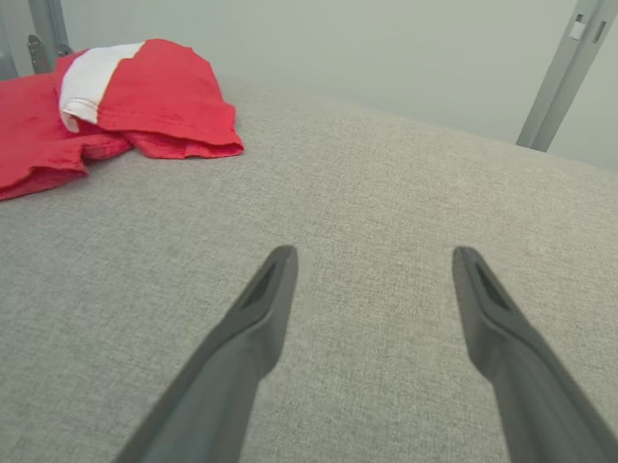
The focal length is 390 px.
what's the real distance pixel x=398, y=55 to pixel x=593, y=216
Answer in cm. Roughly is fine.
Approximately 52 centimeters.
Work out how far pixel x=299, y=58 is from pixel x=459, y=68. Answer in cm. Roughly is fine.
Approximately 30 centimeters.
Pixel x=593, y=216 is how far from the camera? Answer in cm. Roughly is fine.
Approximately 31 centimeters.
